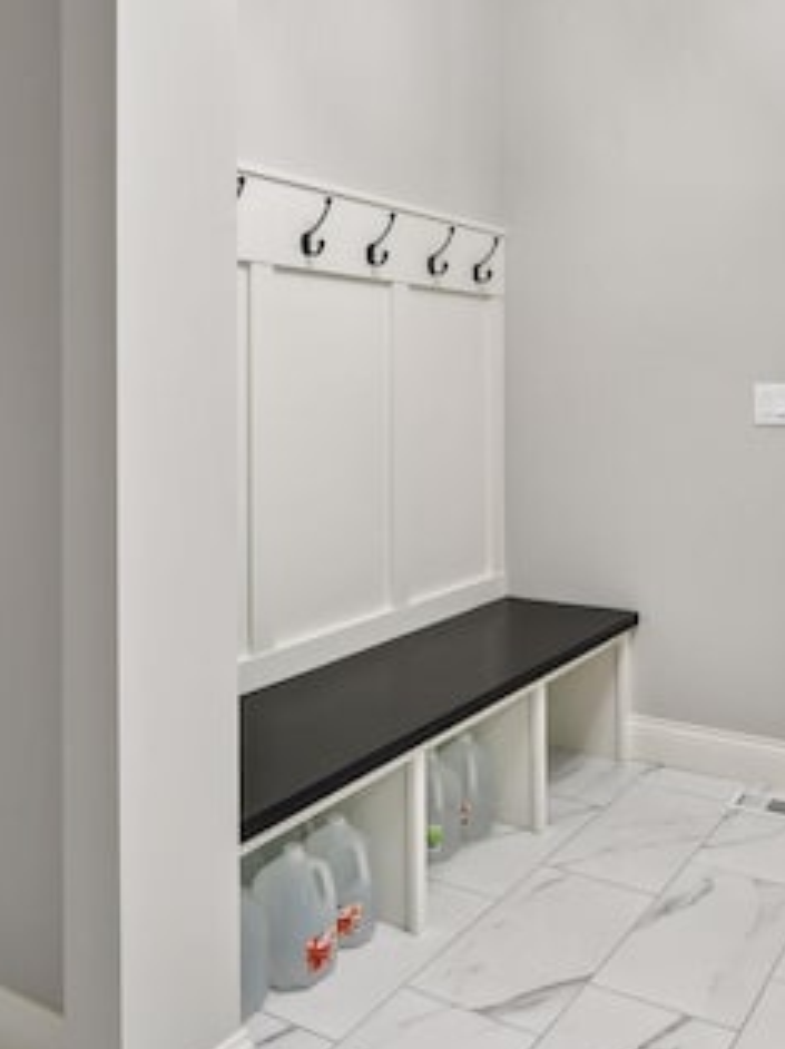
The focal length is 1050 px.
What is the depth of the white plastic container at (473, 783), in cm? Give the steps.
Edge pixels: (464, 734), (483, 838)
Physical size ≈ 25.5 cm
Size in the image = √((483 − 464)² + (838 − 734)²) = 106 px
Depth = focal length × physical size / size in the image = 1050 × 25.5 / 106 = 252.6 cm
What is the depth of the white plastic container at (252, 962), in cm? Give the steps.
Edge pixels: (248, 887), (248, 1020)
Physical size ≈ 23.2 cm
Size in the image = 1020 − 887 = 133 px
Depth = focal length × physical size / size in the image = 1050 × 23.2 / 133 = 183.2 cm
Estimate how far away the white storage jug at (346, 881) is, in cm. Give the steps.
Edge pixels: (326, 817), (367, 941)
Physical size ≈ 25.9 cm
Size in the image = √((367 − 326)² + (941 − 817)²) = 131 px
Depth = focal length × physical size / size in the image = 1050 × 25.9 / 131 = 207.6 cm
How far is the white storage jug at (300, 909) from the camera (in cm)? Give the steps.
Edge pixels: (287, 845), (312, 986)
Physical size ≈ 26.4 cm
Size in the image = √((312 − 287)² + (986 − 845)²) = 143 px
Depth = focal length × physical size / size in the image = 1050 × 26.4 / 143 = 193.8 cm
